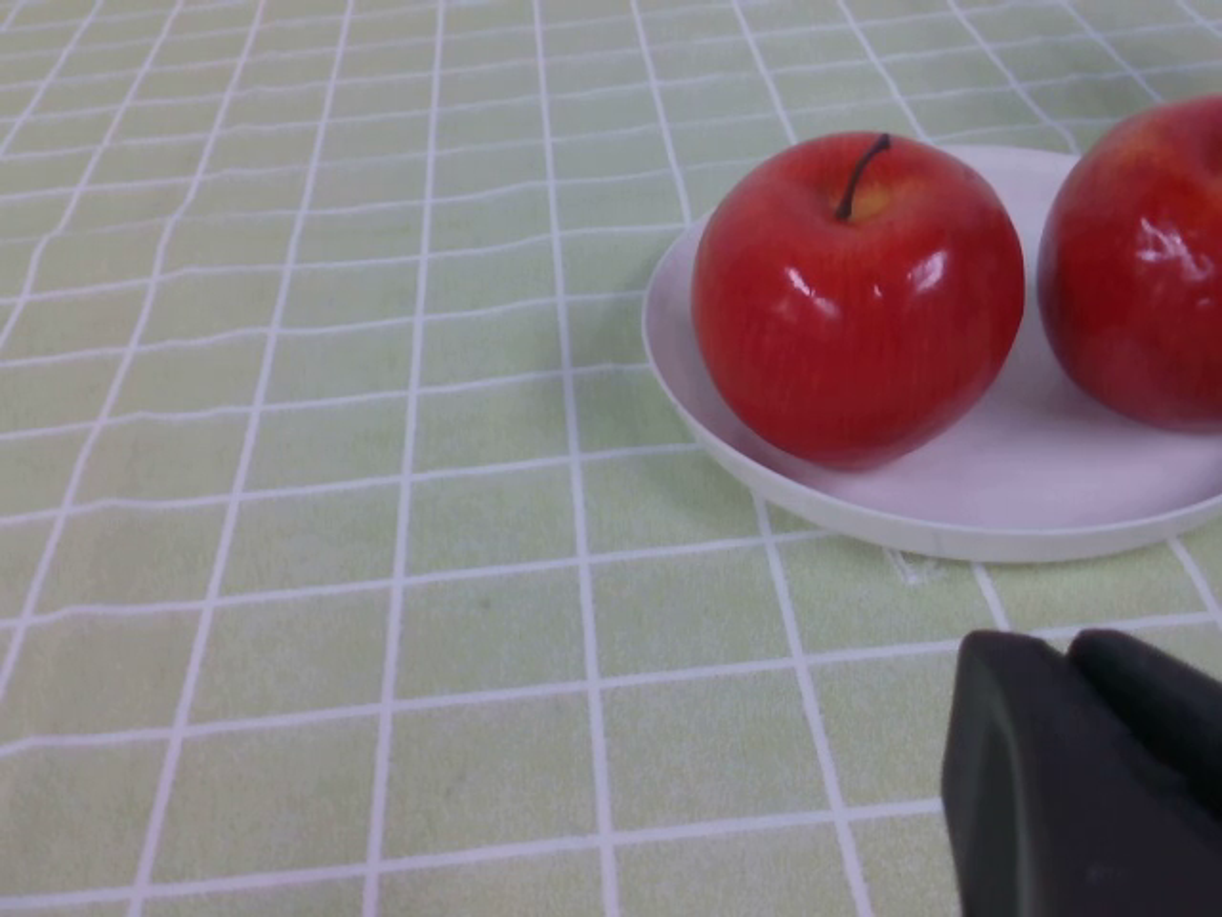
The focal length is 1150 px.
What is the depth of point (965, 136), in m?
0.441
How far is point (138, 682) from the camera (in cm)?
28.4
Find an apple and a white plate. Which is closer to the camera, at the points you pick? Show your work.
Apple: at (860, 281), depth ≈ 26.1 cm
White plate: at (1041, 476), depth ≈ 30.1 cm
Comparison: 26.1 < 30.1
Closer to the camera: apple
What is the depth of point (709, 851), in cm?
23.5
